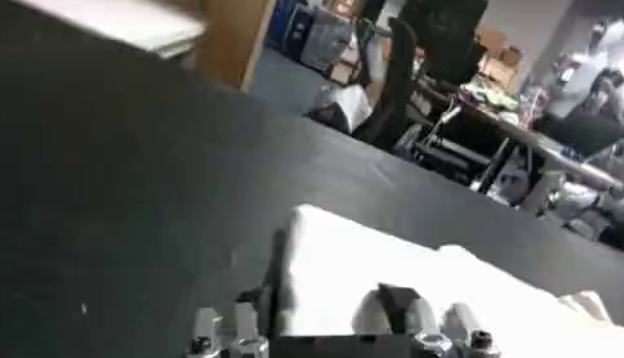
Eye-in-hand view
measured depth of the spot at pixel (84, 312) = 7 inches.
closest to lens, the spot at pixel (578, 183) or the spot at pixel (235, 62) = The spot at pixel (235, 62).
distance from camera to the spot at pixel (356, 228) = 12 inches.
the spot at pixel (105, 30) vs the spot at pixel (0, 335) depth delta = 18 inches.
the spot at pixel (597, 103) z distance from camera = 104 inches.
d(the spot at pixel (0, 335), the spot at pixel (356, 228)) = 8 inches.
